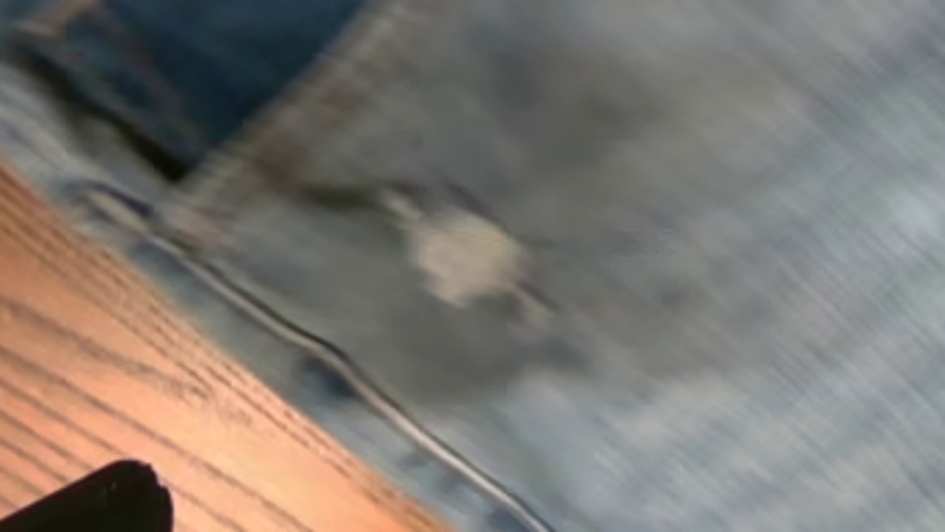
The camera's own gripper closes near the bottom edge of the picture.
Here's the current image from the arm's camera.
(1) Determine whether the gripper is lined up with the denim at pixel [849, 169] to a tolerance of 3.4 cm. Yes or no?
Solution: No.
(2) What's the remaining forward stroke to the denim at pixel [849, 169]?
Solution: 9.7 cm.
